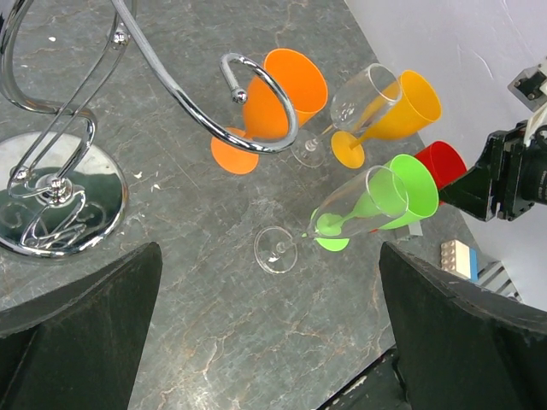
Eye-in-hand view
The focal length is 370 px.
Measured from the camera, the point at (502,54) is 67 cm away.
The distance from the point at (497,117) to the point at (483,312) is 76 cm.
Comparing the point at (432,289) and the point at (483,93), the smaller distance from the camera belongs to the point at (432,289).
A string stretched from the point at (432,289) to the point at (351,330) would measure 45 cm.
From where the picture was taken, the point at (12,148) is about 38 cm away.
